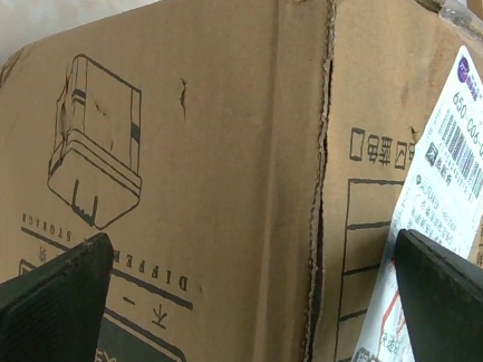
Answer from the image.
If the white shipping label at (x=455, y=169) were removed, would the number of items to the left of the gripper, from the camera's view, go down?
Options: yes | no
no
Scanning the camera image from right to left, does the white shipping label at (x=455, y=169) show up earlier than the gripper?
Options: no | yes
yes
